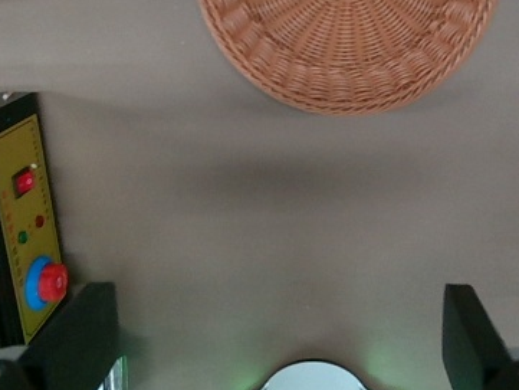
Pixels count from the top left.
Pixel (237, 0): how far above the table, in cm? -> 2.5
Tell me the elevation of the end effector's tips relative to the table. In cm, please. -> 46.1
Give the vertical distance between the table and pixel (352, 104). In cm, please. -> 5.2
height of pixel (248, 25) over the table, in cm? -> 2.5
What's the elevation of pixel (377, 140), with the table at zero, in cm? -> 0.0
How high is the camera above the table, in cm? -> 60.3
